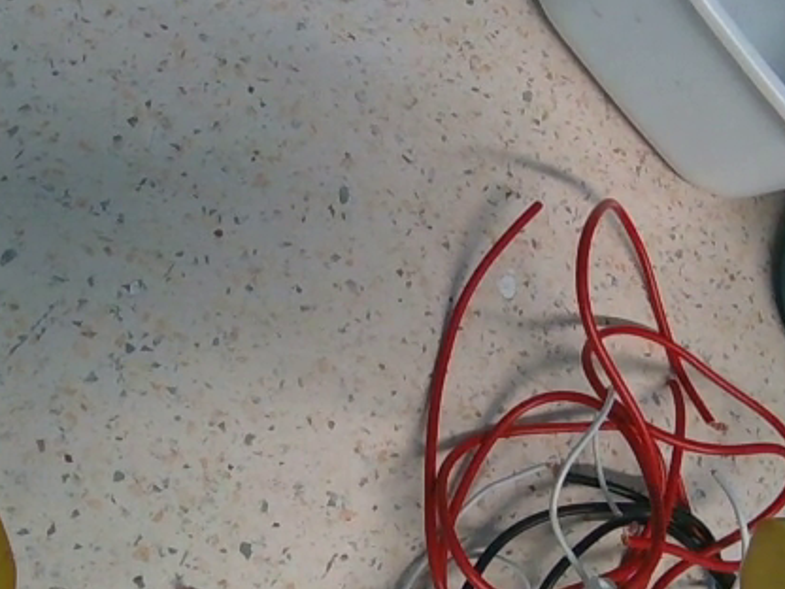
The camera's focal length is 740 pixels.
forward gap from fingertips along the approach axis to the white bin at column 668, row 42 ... 18 centimetres
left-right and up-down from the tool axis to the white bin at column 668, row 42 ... Right 9 centimetres, up 4 centimetres
